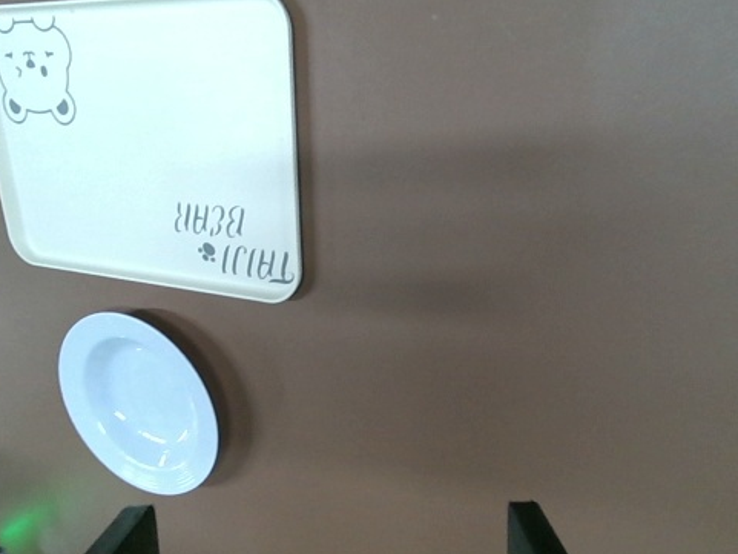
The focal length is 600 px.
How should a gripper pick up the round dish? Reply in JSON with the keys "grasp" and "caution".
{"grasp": "pinch the rim with one finger inside and one outside", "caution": "grip gently and keep it level, as the glossy surface may be slippery"}

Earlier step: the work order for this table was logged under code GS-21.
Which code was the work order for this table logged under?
The work order was logged under code GS-21.

Please compute the straight-line distance between the plate at (137,405) and point (628,250). Answer in centimetres. A rough figure will do. Write numbers in words.
Fifty-four centimetres.

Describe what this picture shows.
A white tray with a bear drawing and lettering and a round white dish lie on a plain brown surface, with two dark gripper fingers at the bottom edge.

What's the camera depth reading for the plate at (137,405)? Answer in centimetres. A rough figure will do. Write numbers in words.
Sixty-seven centimetres.

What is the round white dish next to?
The round white dish is next to a white rectangular tray.

